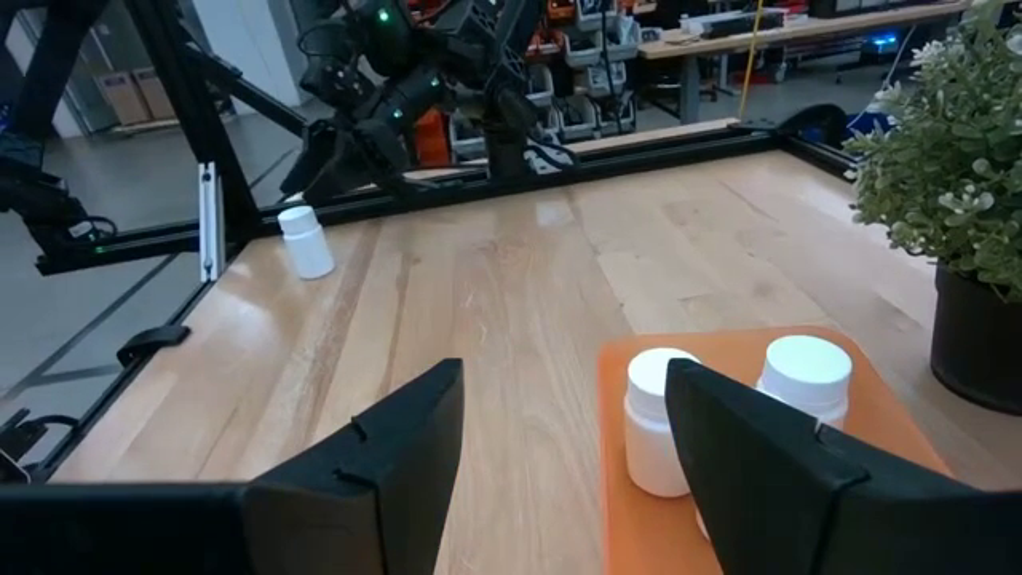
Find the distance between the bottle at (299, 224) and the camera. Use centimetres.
It's 52.4 cm away.
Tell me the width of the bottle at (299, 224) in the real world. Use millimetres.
About 39 mm.
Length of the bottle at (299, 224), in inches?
2.9 in or so.
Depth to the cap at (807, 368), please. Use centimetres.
It's about 23.2 cm away.
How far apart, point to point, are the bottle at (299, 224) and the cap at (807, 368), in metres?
My estimate is 0.469 m.
